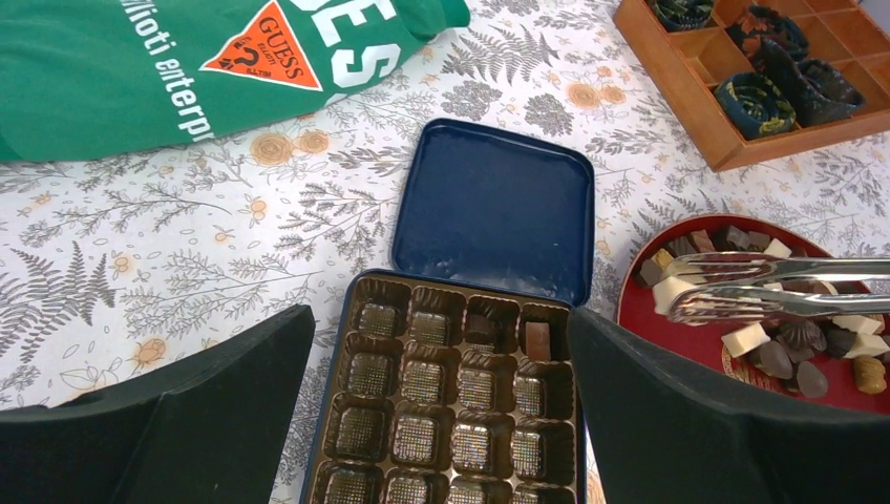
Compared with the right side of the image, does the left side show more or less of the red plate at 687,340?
Less
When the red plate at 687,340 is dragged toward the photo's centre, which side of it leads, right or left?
Left
